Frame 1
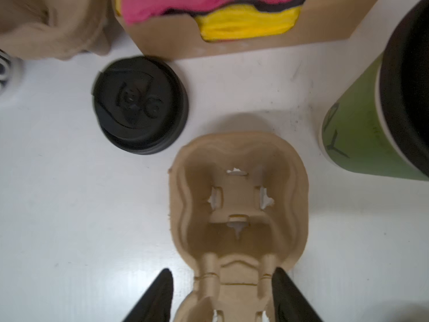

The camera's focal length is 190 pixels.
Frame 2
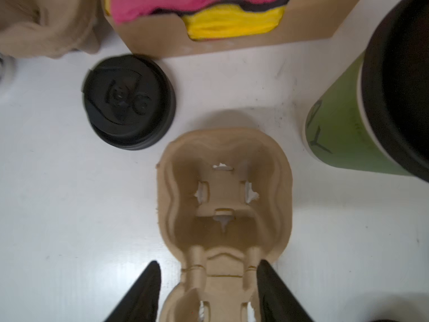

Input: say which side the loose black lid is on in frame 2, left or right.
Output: Left.
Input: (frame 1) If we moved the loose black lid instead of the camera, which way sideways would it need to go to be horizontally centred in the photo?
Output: Right.
